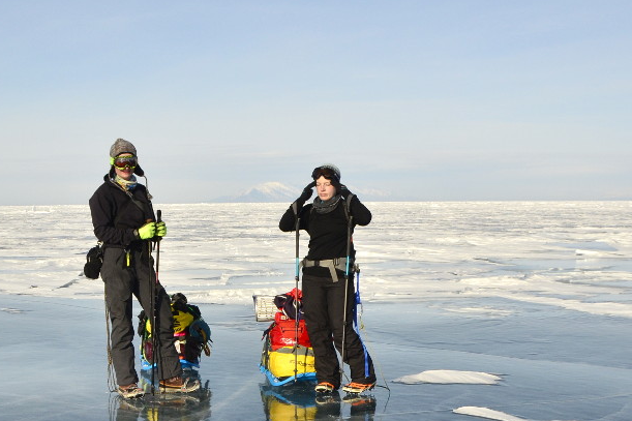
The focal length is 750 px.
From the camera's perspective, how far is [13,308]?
1210 cm

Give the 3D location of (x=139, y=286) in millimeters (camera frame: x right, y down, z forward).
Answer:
(-1538, 658, 6565)

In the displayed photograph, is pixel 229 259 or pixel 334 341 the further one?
pixel 229 259

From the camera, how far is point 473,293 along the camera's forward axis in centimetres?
1409

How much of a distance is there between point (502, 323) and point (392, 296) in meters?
3.37

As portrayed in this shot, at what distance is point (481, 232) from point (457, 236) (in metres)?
5.09

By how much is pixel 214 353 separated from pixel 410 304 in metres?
4.89

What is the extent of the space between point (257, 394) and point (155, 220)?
1762mm

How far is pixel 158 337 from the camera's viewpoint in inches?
261

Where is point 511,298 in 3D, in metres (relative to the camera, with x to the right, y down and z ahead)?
(3.50, 1.58, 13.28)

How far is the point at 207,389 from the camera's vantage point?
680cm

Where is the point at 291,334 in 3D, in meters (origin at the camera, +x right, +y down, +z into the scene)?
(-0.23, 1.17, 7.03)

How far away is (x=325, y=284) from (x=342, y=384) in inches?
44.9

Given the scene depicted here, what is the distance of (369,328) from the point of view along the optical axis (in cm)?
1022

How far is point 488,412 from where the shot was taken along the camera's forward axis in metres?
5.93

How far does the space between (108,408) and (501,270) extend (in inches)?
549

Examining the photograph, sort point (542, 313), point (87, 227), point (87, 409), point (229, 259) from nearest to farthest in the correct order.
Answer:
point (87, 409), point (542, 313), point (229, 259), point (87, 227)

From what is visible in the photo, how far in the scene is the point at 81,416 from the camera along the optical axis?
19.4 feet

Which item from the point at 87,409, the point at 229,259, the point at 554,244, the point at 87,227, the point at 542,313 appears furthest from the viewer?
the point at 87,227

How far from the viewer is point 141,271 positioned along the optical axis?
6.48m

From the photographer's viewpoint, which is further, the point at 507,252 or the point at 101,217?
the point at 507,252

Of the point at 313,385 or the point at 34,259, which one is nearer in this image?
the point at 313,385

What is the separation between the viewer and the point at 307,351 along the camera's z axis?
22.8 feet
